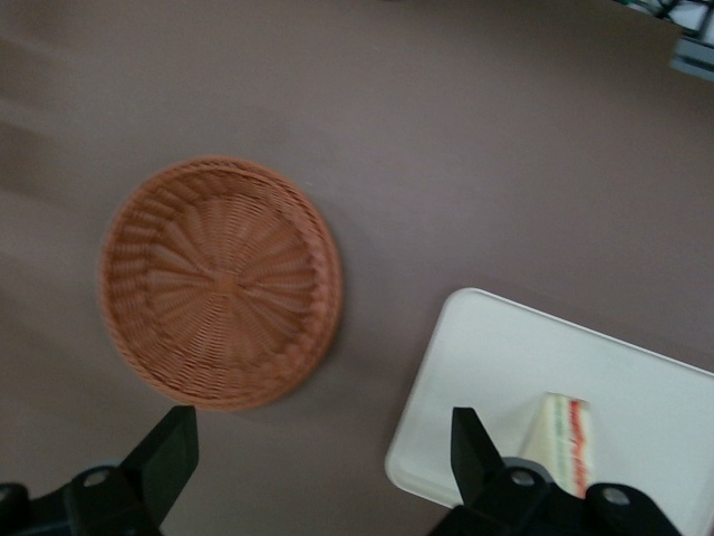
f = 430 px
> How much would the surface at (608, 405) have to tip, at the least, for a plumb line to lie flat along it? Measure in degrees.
approximately 89°
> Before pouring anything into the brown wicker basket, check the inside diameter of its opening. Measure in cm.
approximately 27 cm
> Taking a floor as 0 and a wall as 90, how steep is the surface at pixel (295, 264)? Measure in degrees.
approximately 2°
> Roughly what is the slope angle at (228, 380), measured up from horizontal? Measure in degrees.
approximately 49°
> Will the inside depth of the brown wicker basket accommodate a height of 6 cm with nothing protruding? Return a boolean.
false
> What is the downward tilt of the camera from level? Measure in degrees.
approximately 84°
